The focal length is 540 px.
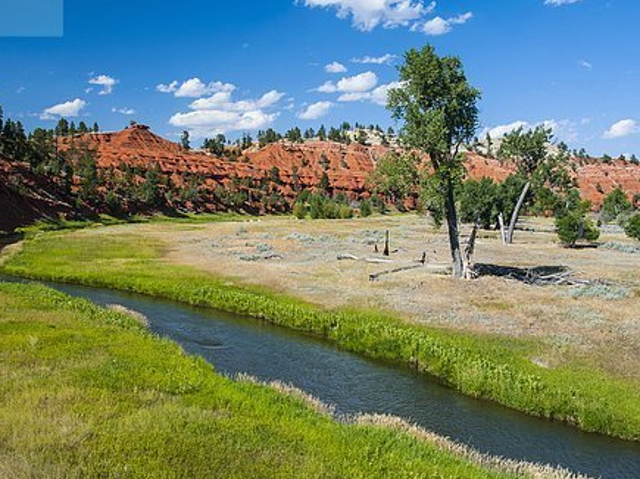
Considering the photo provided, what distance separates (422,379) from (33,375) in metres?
18.8

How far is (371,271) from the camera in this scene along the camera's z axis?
182 feet

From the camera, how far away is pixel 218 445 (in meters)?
15.6

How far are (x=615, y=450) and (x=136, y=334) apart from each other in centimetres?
2341

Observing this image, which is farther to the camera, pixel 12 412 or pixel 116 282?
pixel 116 282

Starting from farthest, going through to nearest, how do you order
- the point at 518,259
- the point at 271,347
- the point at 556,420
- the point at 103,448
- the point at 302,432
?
1. the point at 518,259
2. the point at 271,347
3. the point at 556,420
4. the point at 302,432
5. the point at 103,448

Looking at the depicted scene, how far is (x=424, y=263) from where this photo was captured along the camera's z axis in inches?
2342

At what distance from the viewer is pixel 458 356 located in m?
29.6

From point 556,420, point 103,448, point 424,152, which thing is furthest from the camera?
point 424,152

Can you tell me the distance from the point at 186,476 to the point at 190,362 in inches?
472

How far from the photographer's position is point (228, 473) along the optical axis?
1398 cm

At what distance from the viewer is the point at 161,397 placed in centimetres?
1947

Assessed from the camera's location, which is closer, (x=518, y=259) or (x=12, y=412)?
(x=12, y=412)

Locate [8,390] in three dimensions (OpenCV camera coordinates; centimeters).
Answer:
(-1100, 533, 1837)

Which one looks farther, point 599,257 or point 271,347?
point 599,257

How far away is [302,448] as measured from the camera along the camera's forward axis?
16.4 m

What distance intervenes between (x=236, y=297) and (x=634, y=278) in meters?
38.8

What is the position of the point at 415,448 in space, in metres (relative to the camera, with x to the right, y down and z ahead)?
(3.06, 6.77, 17.85)

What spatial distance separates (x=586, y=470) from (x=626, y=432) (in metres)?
4.22

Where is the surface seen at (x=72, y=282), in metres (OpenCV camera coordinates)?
(-25.73, 4.54, 54.28)

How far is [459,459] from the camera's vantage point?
17655mm

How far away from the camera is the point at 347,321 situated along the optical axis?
36.6 m

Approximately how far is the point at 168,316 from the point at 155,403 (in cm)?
2274
